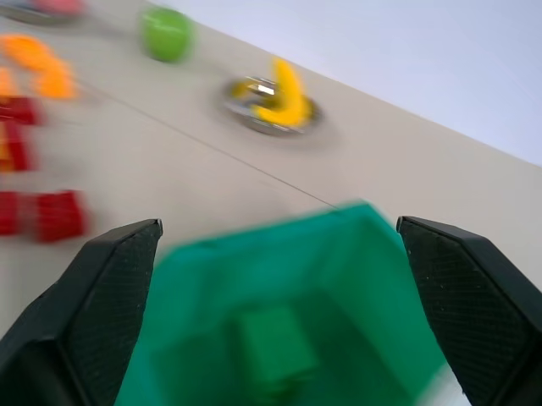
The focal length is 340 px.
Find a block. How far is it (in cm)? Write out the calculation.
Pixel: (59, 211)
Endpoints: (55, 192), (62, 239)
Size in the image = √((62 - 55)² + (239 - 192)²) = 48 px
True size ≈ 3.5 cm
Distance from the camera = focal length × true size / size in the image = 340 × 3.5 / 48 = 24.8 cm
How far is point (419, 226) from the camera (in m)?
0.091
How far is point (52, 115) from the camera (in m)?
0.340
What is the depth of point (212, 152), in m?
0.370
